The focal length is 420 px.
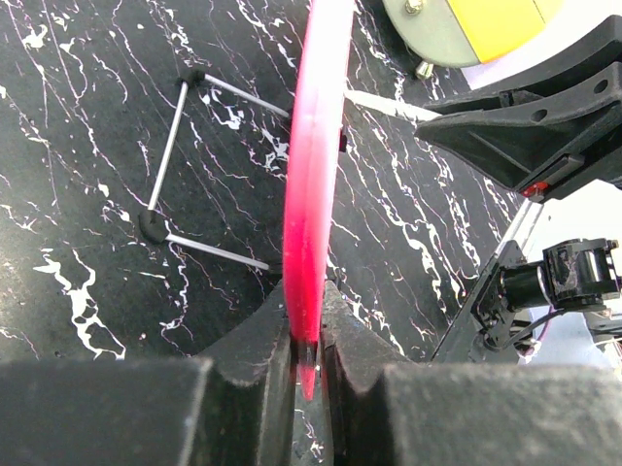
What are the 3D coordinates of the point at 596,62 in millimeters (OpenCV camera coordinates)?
(157, -94, 228)

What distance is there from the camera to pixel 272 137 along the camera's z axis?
394 mm

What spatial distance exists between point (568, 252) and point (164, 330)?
0.48m

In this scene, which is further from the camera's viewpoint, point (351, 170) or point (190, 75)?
point (351, 170)

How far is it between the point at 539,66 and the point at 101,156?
288 mm

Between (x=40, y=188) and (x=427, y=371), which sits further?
(x=40, y=188)

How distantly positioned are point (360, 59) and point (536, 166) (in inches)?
13.02

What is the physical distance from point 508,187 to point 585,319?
0.68 metres

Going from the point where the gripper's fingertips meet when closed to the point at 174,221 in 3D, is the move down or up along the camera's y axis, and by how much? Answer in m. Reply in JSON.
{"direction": "up", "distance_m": 0.027}

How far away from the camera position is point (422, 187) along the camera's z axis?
54.3 centimetres

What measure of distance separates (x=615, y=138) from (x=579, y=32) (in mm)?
542

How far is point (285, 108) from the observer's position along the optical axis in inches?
16.39

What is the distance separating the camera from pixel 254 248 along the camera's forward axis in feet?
1.14

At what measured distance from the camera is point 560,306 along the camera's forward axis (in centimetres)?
52.8

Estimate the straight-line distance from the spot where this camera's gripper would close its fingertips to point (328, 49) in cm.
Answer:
9.2

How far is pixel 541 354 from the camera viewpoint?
63.8 cm

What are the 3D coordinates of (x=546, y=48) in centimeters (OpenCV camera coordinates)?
(37.8, -29.7, 66.7)

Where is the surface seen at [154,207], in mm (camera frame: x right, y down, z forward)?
(-111, -18, 299)

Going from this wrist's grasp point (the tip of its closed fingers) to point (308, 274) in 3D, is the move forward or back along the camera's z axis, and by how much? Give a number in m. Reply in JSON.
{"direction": "back", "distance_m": 0.066}

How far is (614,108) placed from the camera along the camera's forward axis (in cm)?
20.7

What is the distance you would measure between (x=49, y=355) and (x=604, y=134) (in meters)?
0.33

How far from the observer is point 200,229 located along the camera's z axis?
0.32 meters

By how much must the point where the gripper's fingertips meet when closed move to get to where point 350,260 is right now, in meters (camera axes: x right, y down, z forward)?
(0.041, 0.008, 0.268)

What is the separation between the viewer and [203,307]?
0.994 ft

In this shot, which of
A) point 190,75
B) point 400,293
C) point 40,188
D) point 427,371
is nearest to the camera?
point 427,371

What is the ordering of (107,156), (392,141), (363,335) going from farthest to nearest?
(392,141) > (107,156) > (363,335)
